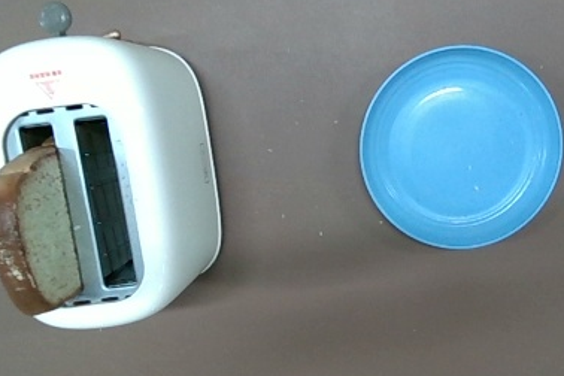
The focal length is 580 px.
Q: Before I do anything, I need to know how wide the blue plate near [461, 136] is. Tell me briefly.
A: 20 centimeters
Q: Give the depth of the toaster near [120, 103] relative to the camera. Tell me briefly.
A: Roughly 42 centimeters.
